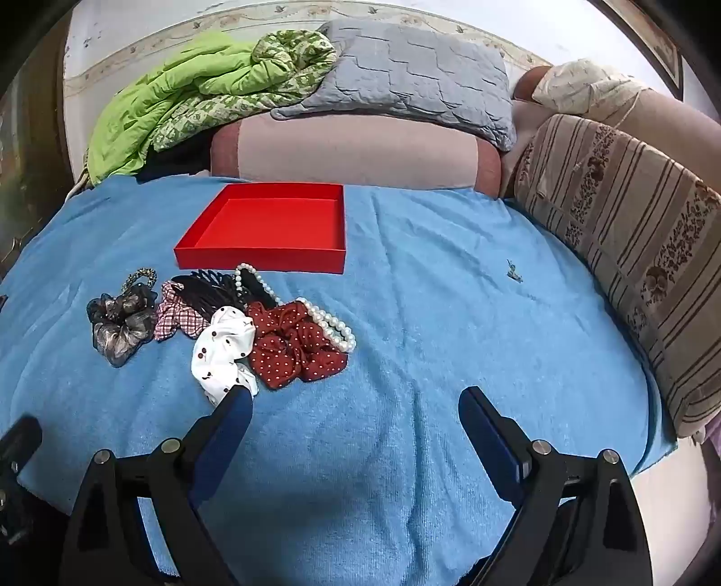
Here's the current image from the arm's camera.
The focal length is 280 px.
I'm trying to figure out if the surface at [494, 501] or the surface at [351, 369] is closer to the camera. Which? The surface at [494, 501].
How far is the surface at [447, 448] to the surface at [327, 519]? 110 mm.
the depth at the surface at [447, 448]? 197 mm.
